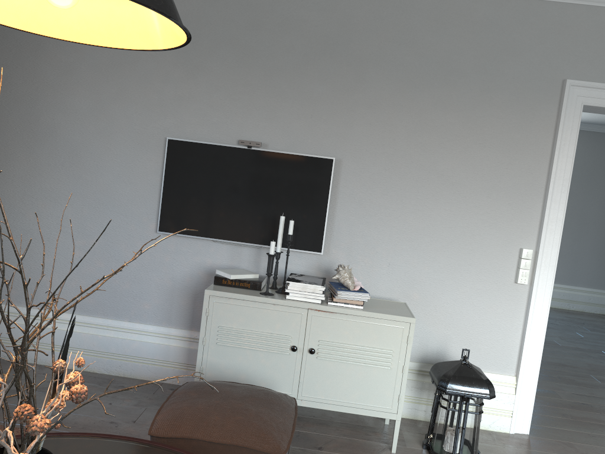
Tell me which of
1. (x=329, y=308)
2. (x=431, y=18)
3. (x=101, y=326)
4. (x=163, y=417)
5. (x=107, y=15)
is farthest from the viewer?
(x=101, y=326)

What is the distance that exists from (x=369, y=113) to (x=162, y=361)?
2.06 metres

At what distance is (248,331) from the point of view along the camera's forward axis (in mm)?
2846

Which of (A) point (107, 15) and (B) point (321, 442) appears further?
(B) point (321, 442)

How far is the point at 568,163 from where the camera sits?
3173 millimetres

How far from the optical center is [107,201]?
11.1 feet

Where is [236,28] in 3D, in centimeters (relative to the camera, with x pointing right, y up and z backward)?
(-41, 121, -325)

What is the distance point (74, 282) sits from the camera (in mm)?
3434

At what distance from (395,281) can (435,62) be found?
4.50 ft

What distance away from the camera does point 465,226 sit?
3.25 m

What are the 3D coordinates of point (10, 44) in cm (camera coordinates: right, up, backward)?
(-186, 115, -334)

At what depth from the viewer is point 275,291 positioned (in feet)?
9.98

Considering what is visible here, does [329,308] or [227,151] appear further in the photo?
[227,151]

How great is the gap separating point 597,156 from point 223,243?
21.6ft

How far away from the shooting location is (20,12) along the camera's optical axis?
1.16m

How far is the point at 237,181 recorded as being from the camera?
3.28 meters

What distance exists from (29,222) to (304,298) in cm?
192

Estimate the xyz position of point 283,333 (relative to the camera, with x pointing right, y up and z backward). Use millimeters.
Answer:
(-104, -597, -2842)

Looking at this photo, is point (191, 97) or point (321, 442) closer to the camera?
point (321, 442)

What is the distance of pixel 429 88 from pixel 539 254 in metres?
1.21

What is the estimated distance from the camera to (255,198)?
10.8 ft

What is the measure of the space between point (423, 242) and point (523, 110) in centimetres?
100

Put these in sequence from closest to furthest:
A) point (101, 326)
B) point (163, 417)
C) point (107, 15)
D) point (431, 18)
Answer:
point (107, 15)
point (163, 417)
point (431, 18)
point (101, 326)
